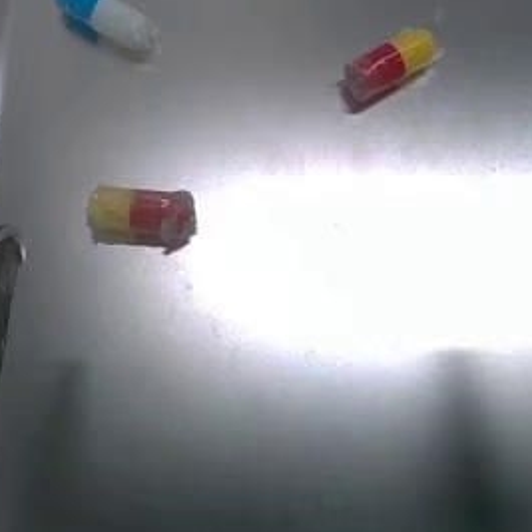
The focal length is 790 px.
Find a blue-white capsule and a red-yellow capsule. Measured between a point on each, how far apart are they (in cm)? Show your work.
Blue-white capsule: pixel (104, 12), depth: about 15.5 cm
Red-yellow capsule: pixel (140, 214), depth: about 14.0 cm
Offset across the image: about 4.0 cm
Depth offset = 15.5 - 14.0 = 1.5 cm
Total distance = sqrt(offset across the image^2 + depth offset^2) = sqrt(4.0^2 + 1.5^2) = 4.3 cm
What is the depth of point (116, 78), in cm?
15.6
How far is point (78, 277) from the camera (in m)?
0.140
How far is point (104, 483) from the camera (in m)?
0.126
